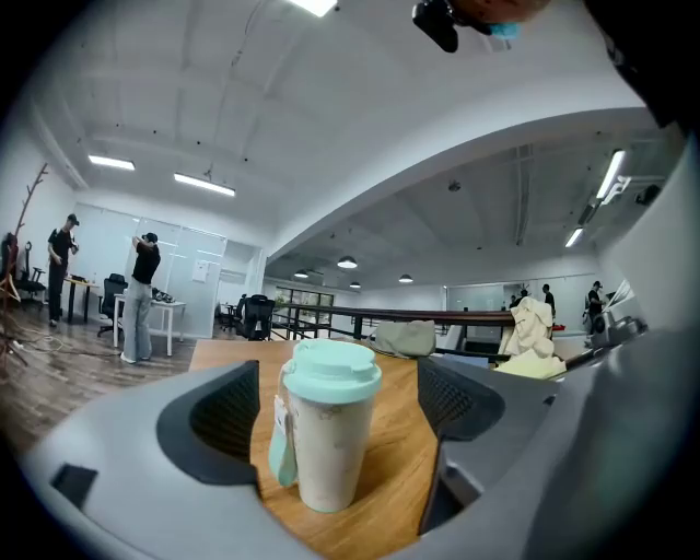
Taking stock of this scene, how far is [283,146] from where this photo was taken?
244.3 cm

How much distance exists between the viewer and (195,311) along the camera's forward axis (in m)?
2.830

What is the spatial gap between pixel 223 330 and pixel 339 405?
5.545 m

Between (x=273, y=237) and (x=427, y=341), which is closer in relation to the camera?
(x=427, y=341)

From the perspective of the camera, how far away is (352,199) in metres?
1.720

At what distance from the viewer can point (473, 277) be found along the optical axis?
5162 mm

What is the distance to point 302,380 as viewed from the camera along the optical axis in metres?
0.109

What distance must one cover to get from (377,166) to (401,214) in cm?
305.1

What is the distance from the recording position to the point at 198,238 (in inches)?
116.90

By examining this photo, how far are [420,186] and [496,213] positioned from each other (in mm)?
2400

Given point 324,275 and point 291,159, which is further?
point 324,275

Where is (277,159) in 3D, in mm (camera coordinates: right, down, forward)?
(-1395, -2429, 2725)

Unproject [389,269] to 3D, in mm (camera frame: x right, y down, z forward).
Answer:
(1806, -455, 6840)

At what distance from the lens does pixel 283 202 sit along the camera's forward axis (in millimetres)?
3983

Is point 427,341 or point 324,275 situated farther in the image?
point 324,275

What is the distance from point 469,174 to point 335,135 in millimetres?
2687

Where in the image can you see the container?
(326, 439)

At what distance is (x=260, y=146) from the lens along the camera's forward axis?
2386 millimetres
